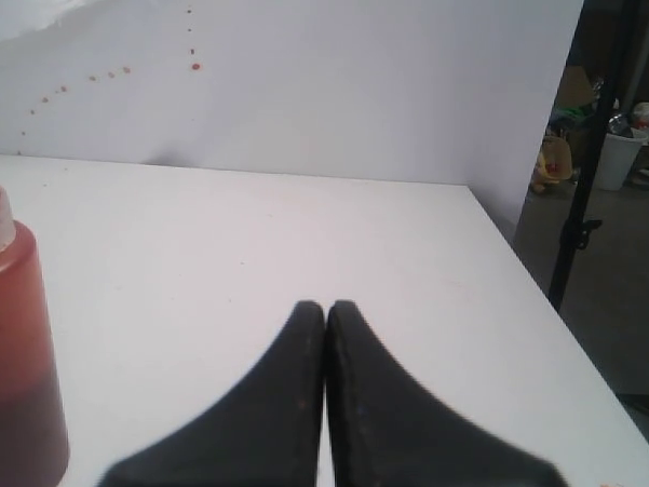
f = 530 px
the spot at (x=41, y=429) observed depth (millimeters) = 279
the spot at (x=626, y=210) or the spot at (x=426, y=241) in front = spot at (x=426, y=241)
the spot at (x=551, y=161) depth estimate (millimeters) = 2632
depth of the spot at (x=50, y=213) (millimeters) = 576
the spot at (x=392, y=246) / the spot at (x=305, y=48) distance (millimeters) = 261
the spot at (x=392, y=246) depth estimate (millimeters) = 577
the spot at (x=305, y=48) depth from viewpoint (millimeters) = 628
